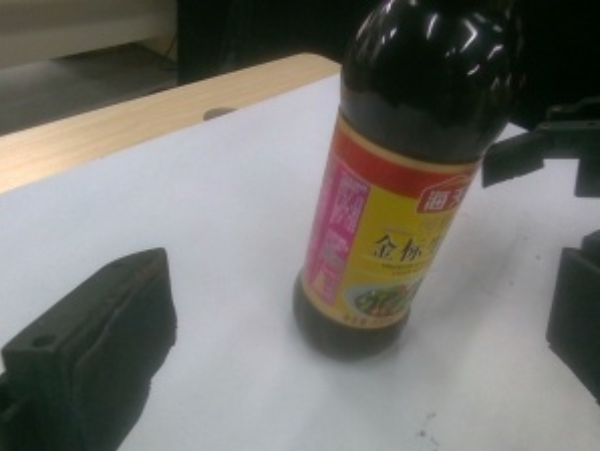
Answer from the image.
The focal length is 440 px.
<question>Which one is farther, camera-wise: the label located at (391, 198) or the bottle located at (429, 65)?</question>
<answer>The label lies farther out.</answer>
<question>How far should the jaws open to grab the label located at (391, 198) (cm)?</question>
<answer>5.4 centimetres wide.</answer>
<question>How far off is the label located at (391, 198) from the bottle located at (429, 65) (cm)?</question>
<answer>Approximately 4.9 centimetres.</answer>
